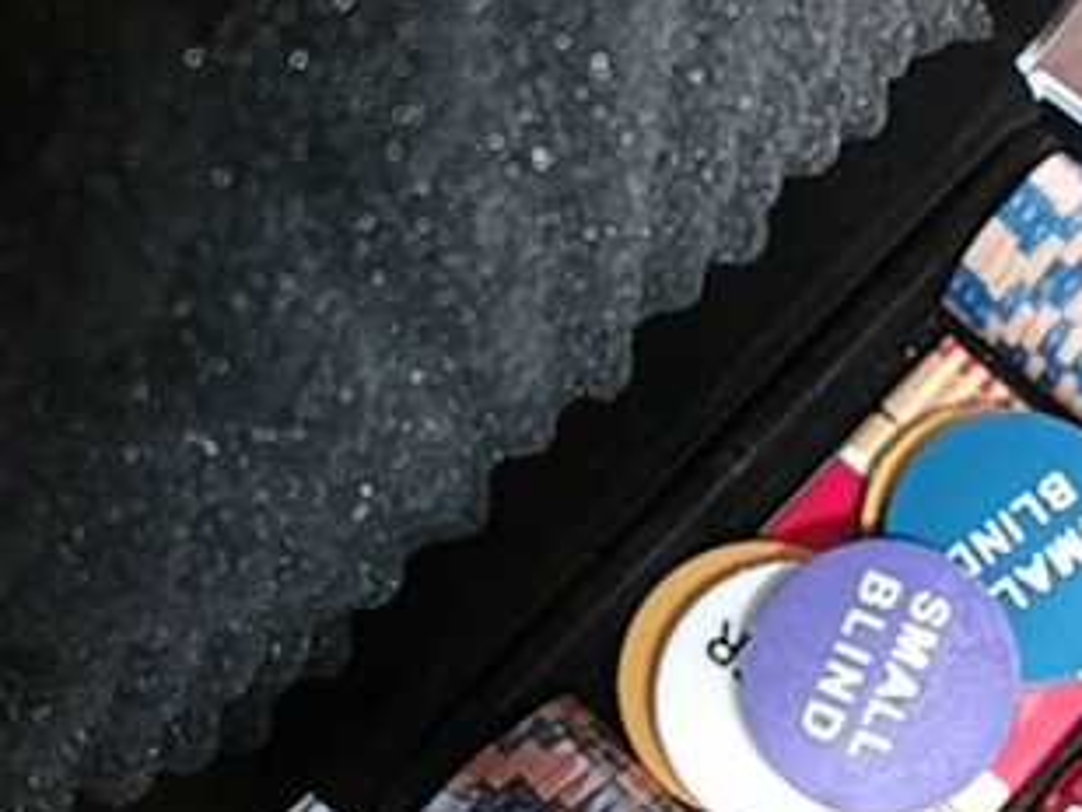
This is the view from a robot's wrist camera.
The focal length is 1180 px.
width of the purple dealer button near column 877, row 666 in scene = 4.6 centimetres
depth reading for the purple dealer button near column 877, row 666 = 18.8 centimetres
